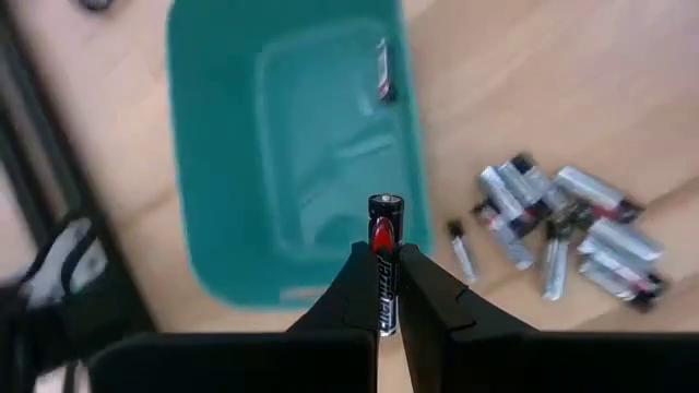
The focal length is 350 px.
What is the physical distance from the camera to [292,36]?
27.5cm

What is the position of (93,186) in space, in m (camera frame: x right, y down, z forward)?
(-0.254, -0.014, 0.343)

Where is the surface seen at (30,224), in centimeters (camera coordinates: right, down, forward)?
(-31.7, 2.4, 34.5)

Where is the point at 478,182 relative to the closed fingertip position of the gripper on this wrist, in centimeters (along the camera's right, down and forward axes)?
(7.5, -3.1, 12.9)

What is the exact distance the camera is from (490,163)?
0.777 ft

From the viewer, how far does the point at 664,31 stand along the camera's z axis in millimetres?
209

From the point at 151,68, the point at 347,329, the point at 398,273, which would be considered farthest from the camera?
the point at 151,68

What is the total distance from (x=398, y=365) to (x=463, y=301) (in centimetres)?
21.2

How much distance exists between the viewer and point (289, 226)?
27.8 cm

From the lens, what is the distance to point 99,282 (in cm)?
28.9

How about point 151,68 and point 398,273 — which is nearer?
point 398,273

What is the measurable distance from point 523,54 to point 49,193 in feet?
1.446

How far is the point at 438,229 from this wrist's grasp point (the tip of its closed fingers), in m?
0.146

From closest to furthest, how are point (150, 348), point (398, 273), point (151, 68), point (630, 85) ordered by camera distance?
1. point (150, 348)
2. point (398, 273)
3. point (630, 85)
4. point (151, 68)

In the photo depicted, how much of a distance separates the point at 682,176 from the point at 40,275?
47.2cm

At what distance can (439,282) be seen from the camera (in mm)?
78

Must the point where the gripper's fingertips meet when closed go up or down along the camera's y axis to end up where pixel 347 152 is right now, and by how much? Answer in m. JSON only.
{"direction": "up", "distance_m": 0.055}

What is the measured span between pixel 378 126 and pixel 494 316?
0.681ft

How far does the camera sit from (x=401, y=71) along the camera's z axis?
0.248 meters

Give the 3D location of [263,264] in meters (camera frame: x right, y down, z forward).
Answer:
(-0.067, 0.049, 0.269)

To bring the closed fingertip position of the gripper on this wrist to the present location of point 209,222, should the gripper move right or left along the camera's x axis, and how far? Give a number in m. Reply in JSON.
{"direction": "left", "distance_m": 0.108}

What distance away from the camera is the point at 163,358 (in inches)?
1.39

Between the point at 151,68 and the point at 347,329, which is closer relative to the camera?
the point at 347,329

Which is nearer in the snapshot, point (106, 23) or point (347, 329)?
point (347, 329)

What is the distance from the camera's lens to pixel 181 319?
312 mm

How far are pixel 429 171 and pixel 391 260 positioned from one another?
162mm
